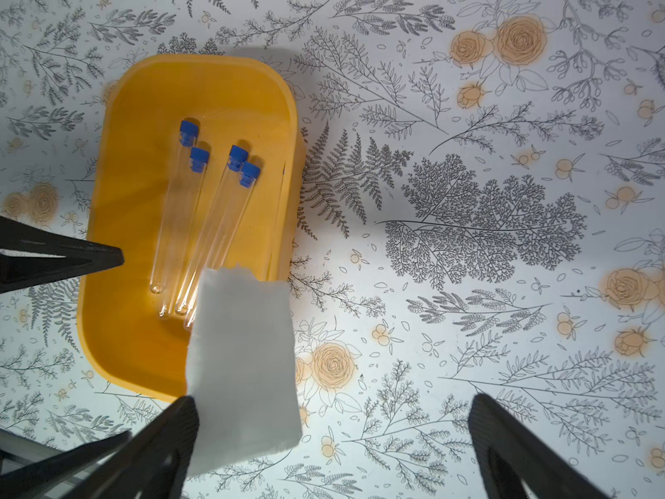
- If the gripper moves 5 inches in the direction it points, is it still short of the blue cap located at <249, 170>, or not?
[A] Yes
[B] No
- [A]
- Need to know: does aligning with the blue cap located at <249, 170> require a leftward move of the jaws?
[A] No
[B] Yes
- [B]
